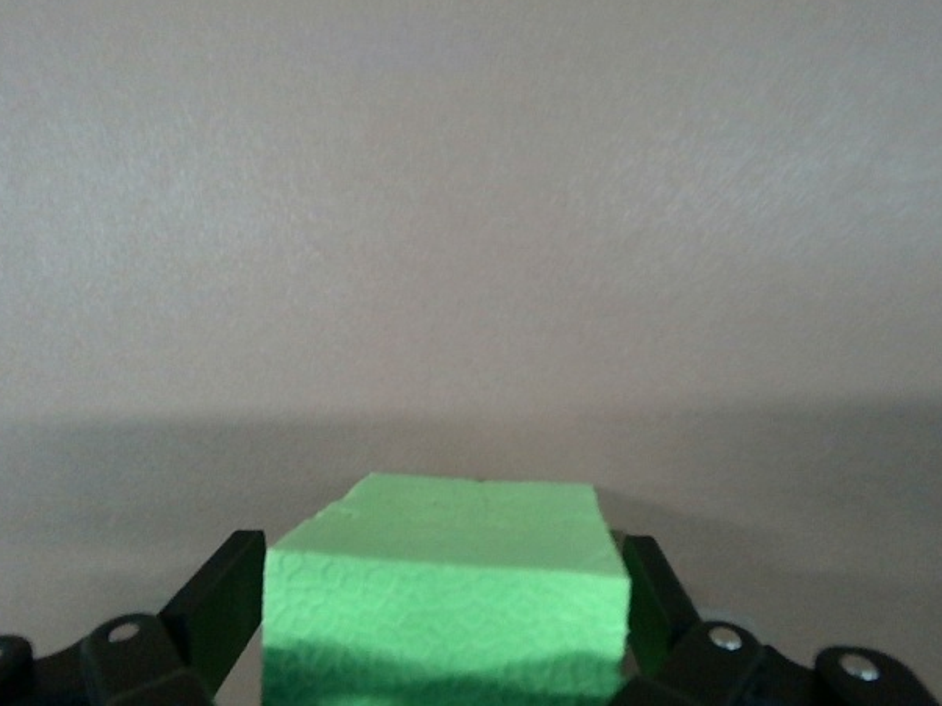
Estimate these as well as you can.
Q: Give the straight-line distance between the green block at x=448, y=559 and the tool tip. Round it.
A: I estimate 3 inches.
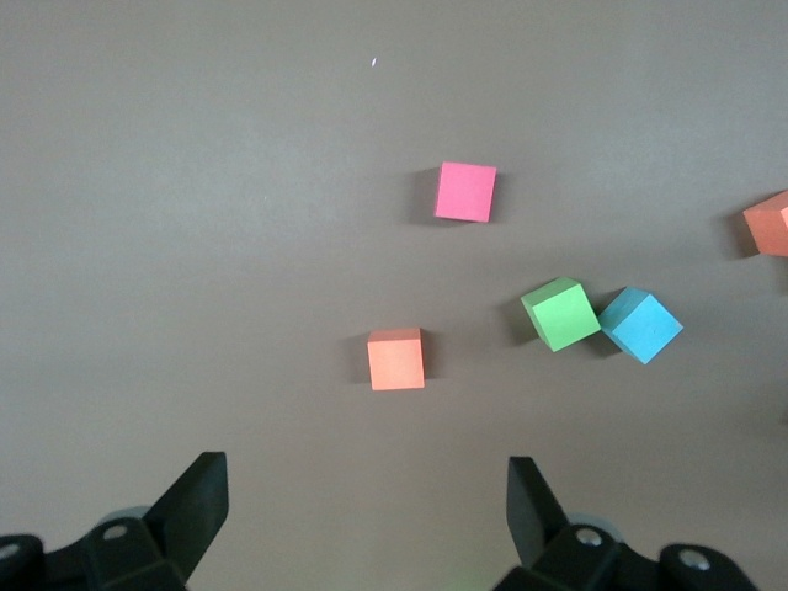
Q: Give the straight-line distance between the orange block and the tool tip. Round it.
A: I estimate 16 inches.
